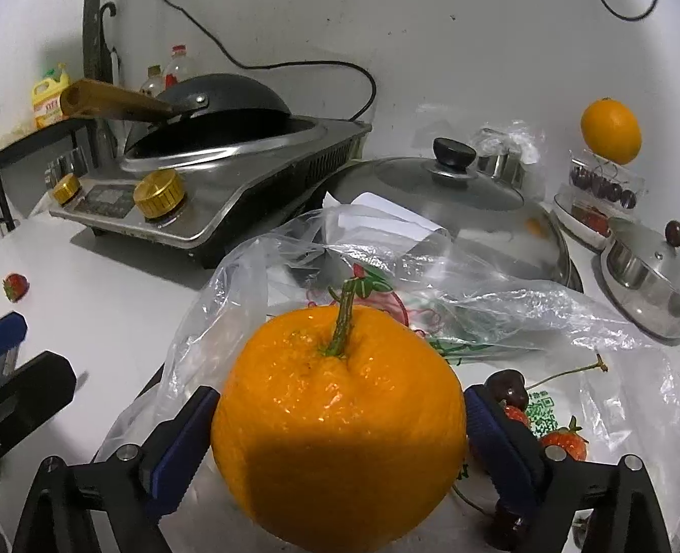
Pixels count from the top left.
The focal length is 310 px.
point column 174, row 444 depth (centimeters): 6.8
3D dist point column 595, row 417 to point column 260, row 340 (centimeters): 18.8
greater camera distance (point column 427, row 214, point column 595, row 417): point column 427, row 214
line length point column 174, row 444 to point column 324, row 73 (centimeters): 61.3
